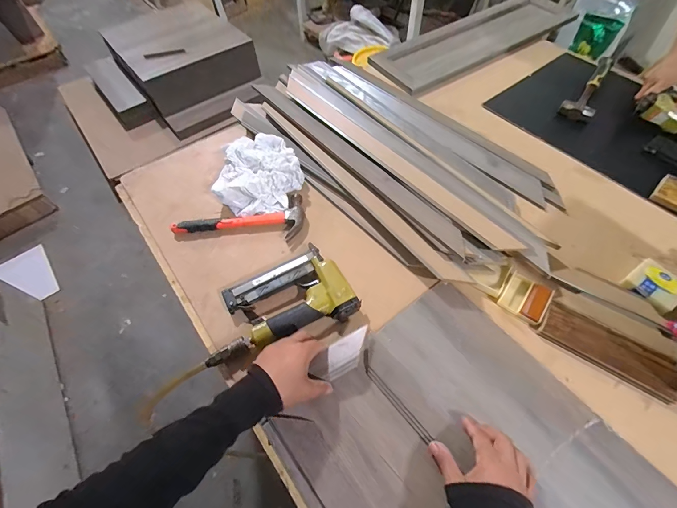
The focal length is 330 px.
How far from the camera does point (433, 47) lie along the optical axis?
94.1 centimetres

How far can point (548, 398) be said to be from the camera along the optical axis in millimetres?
471

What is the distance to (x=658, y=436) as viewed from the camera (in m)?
0.451

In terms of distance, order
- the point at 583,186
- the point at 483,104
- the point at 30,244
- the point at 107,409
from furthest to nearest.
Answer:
the point at 30,244
the point at 107,409
the point at 483,104
the point at 583,186

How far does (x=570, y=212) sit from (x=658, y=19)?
69.97 inches

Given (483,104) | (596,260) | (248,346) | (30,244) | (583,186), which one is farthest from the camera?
(30,244)

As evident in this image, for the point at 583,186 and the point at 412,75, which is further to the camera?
the point at 412,75

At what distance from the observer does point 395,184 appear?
0.620 meters

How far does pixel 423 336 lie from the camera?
0.513 m

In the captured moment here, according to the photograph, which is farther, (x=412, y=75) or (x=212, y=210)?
(x=412, y=75)

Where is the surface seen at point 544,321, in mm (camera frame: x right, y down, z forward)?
(323, 106, 513)

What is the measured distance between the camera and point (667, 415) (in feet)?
1.495

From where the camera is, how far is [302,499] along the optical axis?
0.410 m

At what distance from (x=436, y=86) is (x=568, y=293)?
1.976 feet

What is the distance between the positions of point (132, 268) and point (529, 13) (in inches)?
72.09

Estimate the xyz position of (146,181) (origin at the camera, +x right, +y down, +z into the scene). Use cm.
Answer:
(-42.1, -15.9, 71.9)

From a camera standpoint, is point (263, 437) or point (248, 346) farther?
point (248, 346)

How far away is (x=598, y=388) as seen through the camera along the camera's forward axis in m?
0.476

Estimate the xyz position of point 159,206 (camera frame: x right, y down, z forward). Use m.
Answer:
(-0.373, -0.100, 0.684)

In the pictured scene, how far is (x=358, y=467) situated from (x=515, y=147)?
27.50 inches

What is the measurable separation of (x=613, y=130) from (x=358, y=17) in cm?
191.9

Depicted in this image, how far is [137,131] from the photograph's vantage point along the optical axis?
2053mm

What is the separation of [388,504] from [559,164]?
690 millimetres
